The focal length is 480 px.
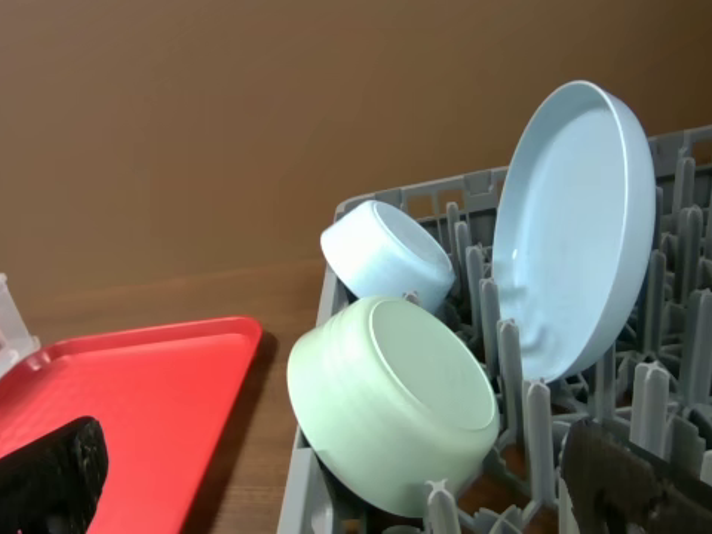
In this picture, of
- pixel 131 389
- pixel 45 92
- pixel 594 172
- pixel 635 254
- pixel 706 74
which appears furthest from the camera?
pixel 45 92

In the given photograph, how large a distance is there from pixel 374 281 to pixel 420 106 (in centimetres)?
28.5

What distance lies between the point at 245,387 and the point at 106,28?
453mm

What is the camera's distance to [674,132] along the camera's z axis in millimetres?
492

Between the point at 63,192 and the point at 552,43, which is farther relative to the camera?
the point at 63,192

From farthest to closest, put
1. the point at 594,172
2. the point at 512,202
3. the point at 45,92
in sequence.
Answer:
the point at 45,92 > the point at 512,202 > the point at 594,172

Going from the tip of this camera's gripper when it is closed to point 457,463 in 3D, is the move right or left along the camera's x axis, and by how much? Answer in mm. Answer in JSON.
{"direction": "right", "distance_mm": 50}

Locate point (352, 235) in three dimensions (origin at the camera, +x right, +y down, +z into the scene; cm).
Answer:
(-0.3, -2.5, 37.1)

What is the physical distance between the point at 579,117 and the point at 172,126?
0.47 metres

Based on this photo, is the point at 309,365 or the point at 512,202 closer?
the point at 309,365

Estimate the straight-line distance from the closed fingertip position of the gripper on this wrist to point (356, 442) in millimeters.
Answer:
129

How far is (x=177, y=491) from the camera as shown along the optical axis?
333mm

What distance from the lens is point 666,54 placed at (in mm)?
507

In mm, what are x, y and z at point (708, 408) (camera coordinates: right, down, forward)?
(211, 85, 296)

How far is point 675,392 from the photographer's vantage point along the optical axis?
310 mm

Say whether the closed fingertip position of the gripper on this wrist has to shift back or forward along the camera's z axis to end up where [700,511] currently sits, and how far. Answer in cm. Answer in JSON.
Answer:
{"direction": "back", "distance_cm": 3.1}

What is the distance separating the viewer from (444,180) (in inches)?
20.19

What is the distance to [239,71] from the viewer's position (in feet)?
1.83

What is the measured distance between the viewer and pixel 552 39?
0.51 m

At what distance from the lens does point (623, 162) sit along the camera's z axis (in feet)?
0.77

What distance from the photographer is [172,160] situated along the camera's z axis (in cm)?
61.5

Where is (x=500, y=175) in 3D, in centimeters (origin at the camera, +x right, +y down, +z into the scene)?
(15.0, -9.5, 50.7)

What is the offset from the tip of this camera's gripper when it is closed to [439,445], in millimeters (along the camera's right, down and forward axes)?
(41, 44, 120)

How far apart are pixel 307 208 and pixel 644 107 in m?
0.40

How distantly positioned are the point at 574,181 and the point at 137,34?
0.51m

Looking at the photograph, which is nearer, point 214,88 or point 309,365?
point 309,365

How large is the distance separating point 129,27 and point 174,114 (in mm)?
107
